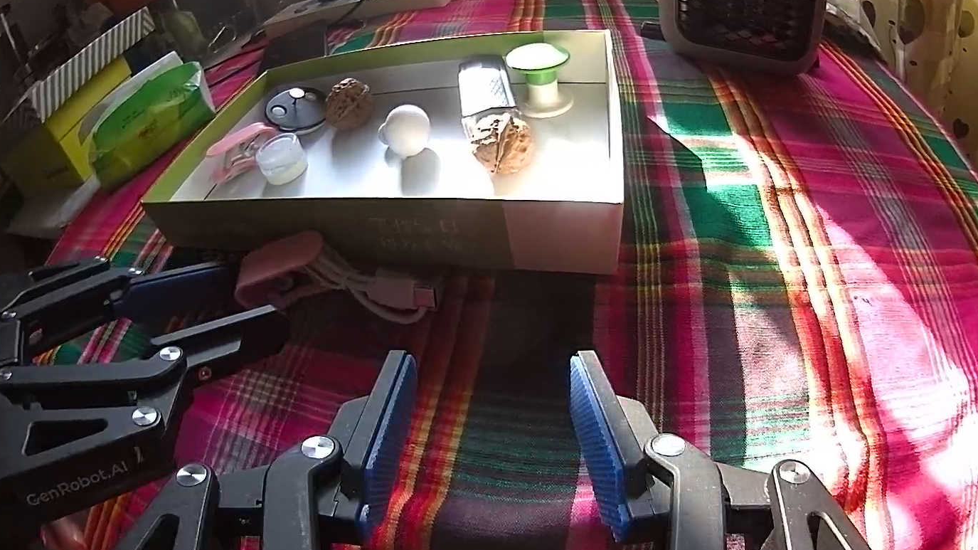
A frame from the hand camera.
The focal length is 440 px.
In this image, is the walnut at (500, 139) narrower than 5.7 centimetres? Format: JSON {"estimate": true}
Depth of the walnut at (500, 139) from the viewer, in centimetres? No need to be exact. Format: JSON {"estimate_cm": 17}
